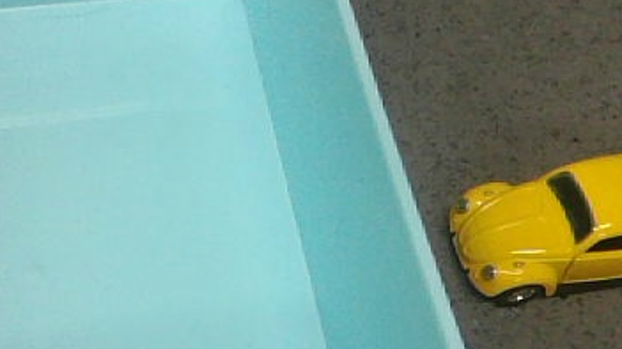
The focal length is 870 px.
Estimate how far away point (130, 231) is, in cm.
35.5
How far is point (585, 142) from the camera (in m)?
0.38
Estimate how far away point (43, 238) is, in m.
0.35
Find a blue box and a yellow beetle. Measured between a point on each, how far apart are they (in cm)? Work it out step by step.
Blue box: at (27, 140), depth ≈ 37.6 cm
Yellow beetle: at (606, 218), depth ≈ 31.7 cm
Offset across the image ≈ 22.4 cm
Depth offset = 37.6 - 31.7 = 5.9 cm
Total distance = √(offset across the image² + depth offset²) = √(22.4² + 5.9²) = 23.2 cm
